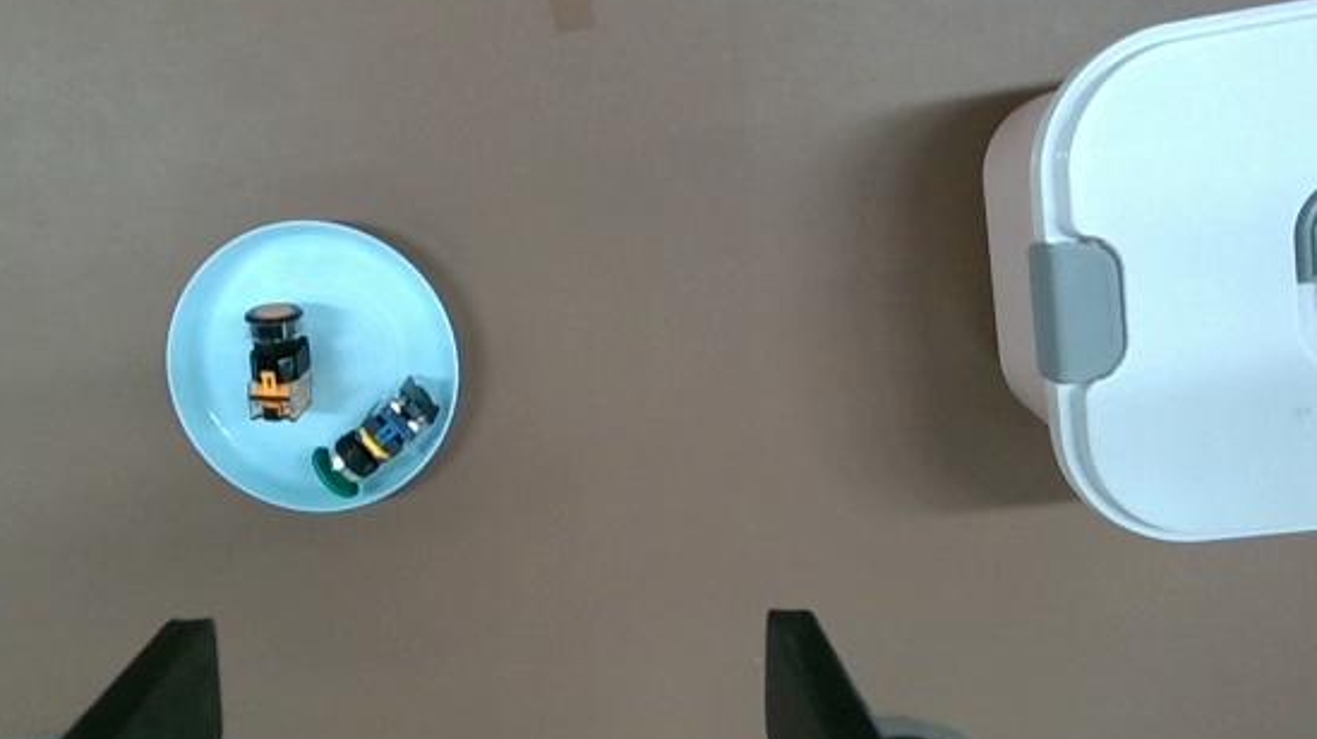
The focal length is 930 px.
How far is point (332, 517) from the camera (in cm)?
61.3
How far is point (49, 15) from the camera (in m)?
0.587
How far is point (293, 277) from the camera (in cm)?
59.0
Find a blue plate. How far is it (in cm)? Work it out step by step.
Location: (226, 418)
Edges: (207, 260), (419, 472)
Span in pixels = sqrt((419 - 207)**2 + (472 - 260)**2) = 300 px
Physical span ~ 18.8 cm
Depth = focal length * physical span / span in pixels = 930 * 18.8 / 300 = 58.3 cm
